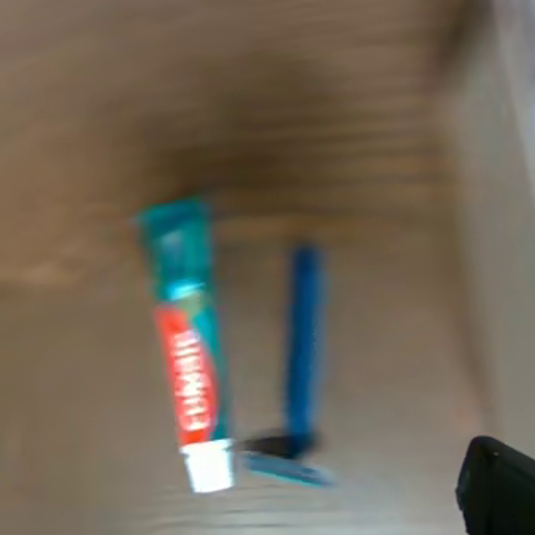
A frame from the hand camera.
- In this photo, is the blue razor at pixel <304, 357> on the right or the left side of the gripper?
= right
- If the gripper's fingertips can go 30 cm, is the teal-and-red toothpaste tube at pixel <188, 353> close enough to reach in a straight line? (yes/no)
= Yes
